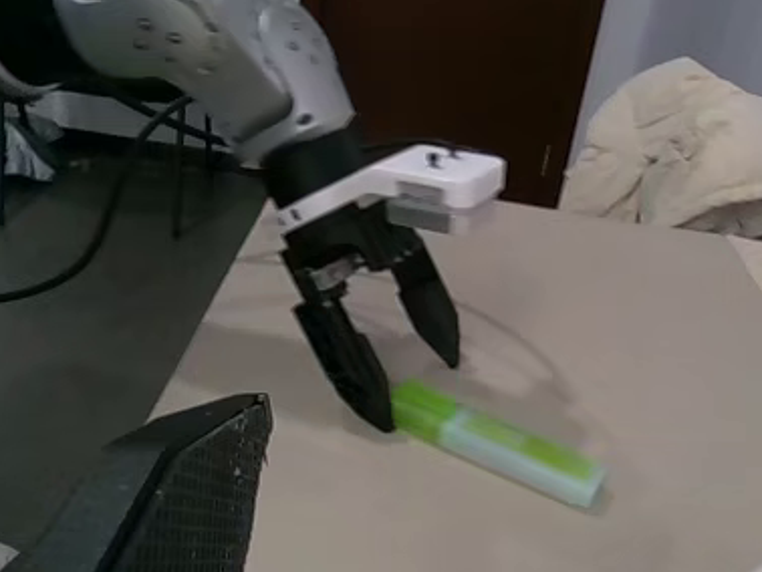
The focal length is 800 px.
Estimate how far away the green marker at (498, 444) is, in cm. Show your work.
Actual size: about 10.9 cm
Edges: (392, 398), (598, 489)
Size in the image = sqrt((598 - 392)^2 + (489 - 398)^2) = 225 px
Depth = focal length * actual size / size in the image = 800 * 10.9 / 225 = 38.8 cm
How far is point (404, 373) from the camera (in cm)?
43.4
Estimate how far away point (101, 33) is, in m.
0.322
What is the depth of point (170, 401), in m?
0.368
